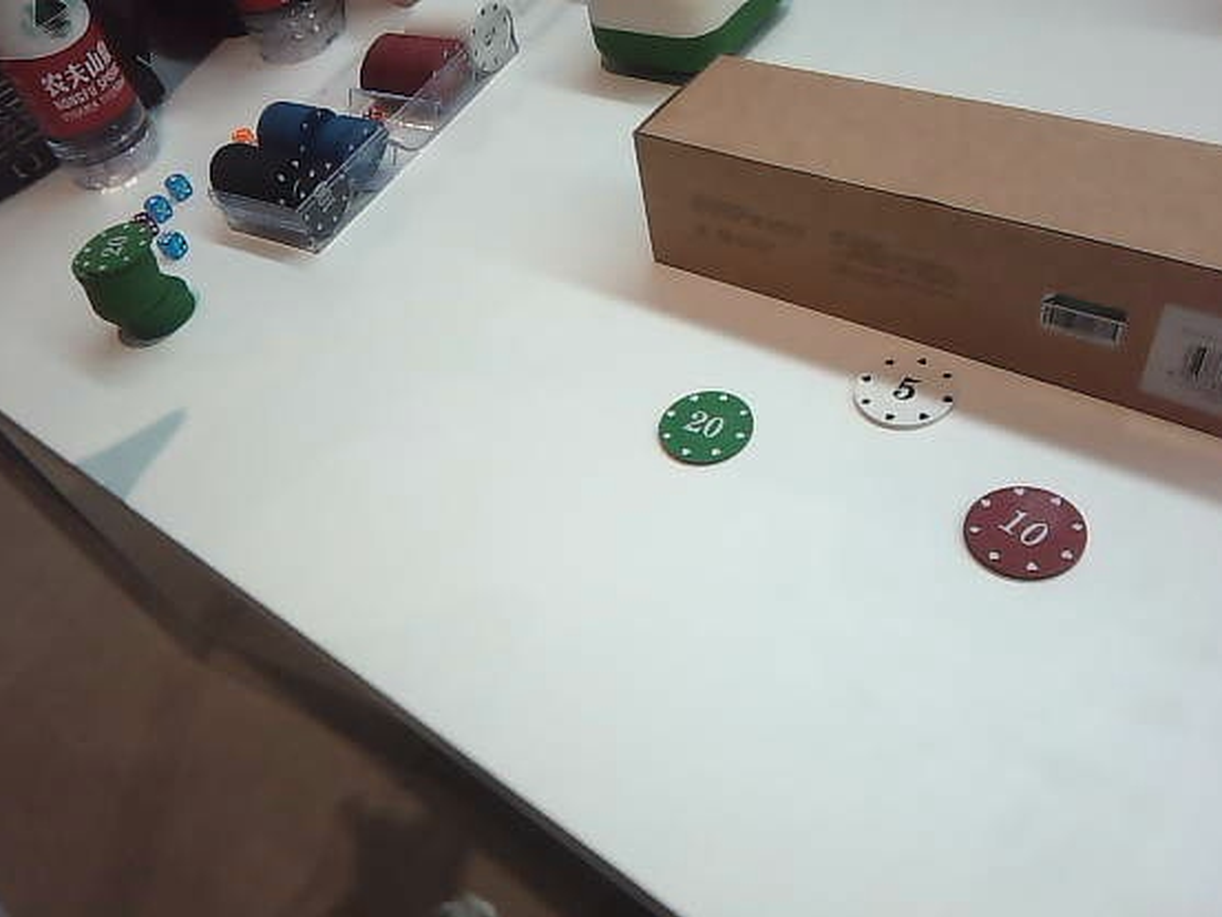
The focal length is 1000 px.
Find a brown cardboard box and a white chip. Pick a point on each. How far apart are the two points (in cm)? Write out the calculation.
Brown cardboard box: at (1064, 253), depth ≈ 34.4 cm
White chip: at (911, 392), depth ≈ 39.7 cm
Offset in the image plane ≈ 5.2 cm
Depth offset = 39.7 - 34.4 = 5.3 cm
Straight-line distance = √(offset in the image plane² + depth offset²) = √(5.2² + 5.3²) = 7.4 cm
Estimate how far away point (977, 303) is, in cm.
38.1
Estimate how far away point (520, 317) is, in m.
0.482
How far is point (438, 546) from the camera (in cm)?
40.7
